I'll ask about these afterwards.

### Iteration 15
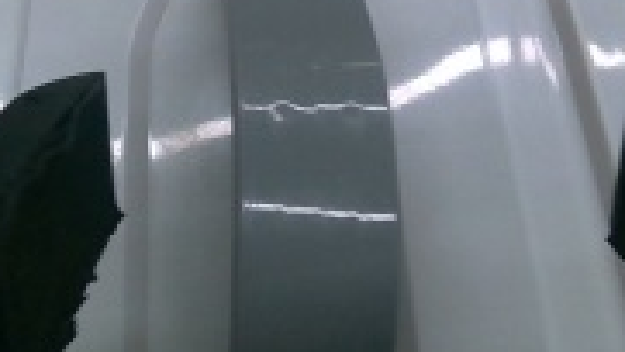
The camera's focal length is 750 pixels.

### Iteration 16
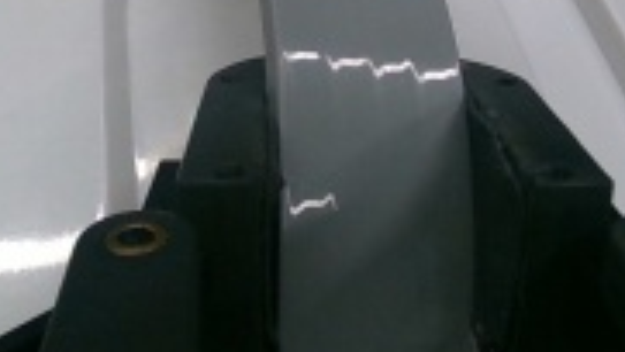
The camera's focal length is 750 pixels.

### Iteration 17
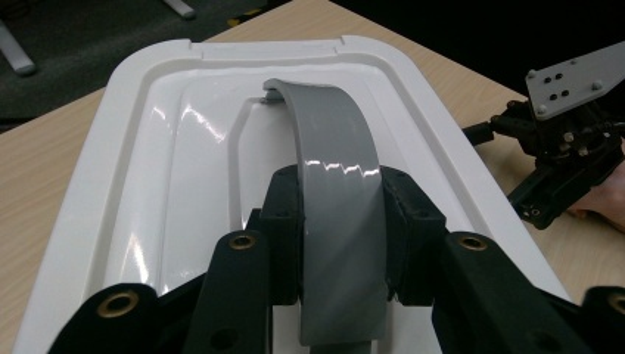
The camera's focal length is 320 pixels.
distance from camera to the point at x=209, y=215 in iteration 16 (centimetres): 7.5
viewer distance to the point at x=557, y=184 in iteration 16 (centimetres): 7.3
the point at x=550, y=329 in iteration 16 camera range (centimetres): 7.9
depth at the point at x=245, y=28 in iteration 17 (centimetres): 48.1
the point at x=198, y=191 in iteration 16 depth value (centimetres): 7.4
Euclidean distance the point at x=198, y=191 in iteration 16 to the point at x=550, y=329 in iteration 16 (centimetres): 3.8
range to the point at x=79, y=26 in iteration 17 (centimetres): 150.9
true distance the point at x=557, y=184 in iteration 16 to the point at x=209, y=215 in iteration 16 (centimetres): 3.4
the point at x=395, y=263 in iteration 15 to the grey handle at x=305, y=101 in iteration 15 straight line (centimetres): 2.8
